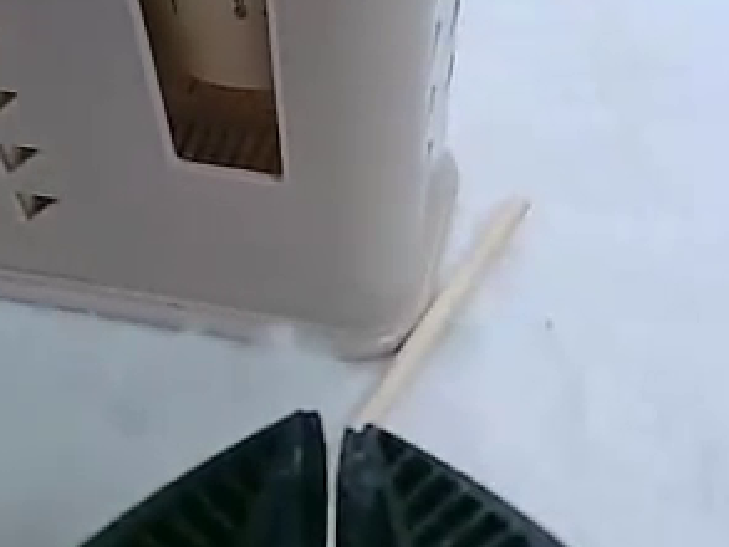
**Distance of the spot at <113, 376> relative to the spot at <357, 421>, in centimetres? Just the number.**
5.7

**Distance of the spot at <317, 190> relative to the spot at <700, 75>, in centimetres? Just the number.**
15.0

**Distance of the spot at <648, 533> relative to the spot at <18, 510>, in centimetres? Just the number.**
13.0

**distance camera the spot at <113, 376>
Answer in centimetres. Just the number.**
25.4

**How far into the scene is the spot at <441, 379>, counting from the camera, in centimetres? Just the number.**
25.2

